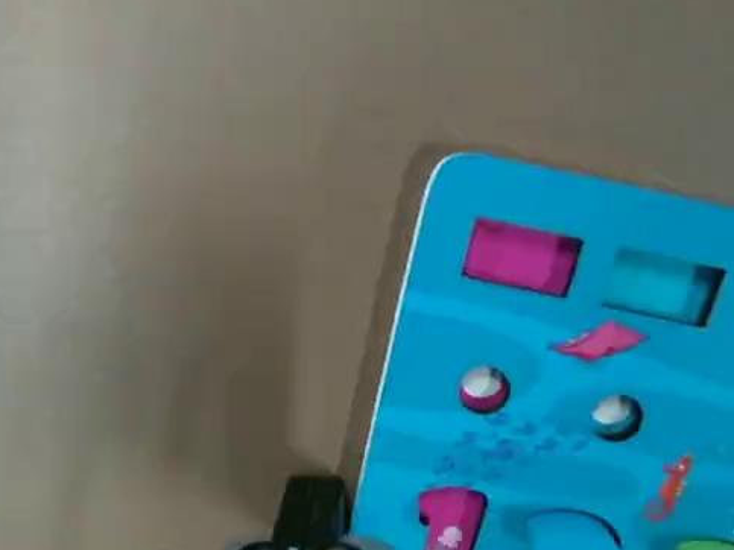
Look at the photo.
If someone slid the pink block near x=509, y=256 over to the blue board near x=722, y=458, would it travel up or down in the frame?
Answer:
Down.
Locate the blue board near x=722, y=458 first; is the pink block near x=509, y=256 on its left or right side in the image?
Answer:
Left.
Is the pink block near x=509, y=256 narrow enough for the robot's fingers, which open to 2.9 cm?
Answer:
Yes.
